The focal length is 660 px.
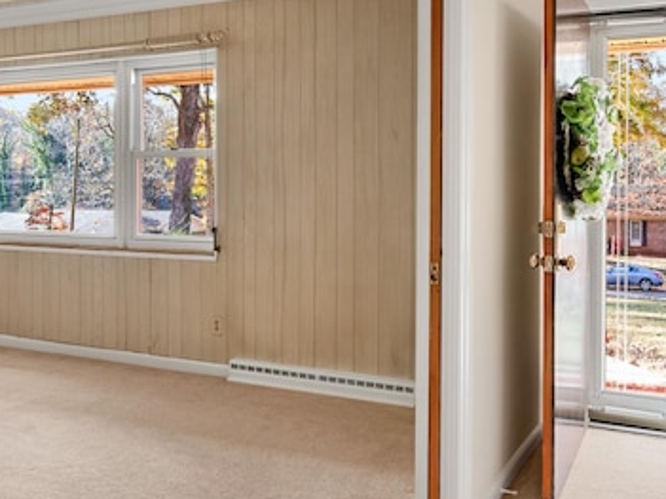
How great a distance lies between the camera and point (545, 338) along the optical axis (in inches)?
92.8

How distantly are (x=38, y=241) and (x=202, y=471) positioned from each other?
2.85 metres

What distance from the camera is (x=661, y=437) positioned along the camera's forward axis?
3.06 m

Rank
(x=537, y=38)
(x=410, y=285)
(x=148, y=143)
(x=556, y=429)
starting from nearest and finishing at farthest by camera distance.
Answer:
(x=556, y=429) < (x=537, y=38) < (x=410, y=285) < (x=148, y=143)

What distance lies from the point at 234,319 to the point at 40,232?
1.83m

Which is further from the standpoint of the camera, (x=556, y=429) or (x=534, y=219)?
(x=534, y=219)

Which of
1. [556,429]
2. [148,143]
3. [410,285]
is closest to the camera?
[556,429]

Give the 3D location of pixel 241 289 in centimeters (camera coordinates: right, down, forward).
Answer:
(-54, 24, 422)

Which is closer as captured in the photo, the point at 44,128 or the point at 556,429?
the point at 556,429

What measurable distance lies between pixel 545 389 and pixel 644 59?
70.0 inches

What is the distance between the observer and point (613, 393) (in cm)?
328

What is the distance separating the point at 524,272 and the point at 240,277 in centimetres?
195

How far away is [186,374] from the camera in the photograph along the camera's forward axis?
442 centimetres

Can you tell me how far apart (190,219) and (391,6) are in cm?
191

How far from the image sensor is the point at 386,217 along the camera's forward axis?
3699 millimetres

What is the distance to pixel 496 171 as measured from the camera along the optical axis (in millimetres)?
2442

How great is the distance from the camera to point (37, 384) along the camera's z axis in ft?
14.1

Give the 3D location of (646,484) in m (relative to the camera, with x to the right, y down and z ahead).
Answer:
(1.26, 0.95, 2.59)

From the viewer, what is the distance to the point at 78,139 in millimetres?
4896

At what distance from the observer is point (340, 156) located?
12.5ft

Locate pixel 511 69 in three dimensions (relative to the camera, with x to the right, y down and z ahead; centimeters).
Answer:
(72, -73, 257)

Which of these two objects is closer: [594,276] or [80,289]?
[594,276]

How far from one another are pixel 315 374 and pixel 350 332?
338 mm
